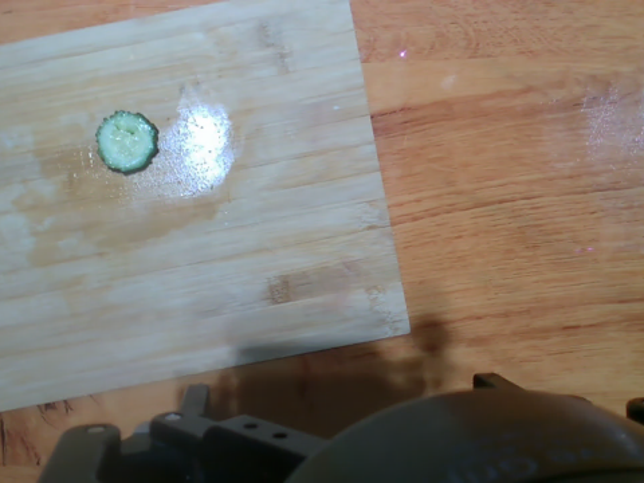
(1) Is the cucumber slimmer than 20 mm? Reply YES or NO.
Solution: NO
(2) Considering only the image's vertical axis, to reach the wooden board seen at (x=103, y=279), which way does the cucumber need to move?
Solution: Down
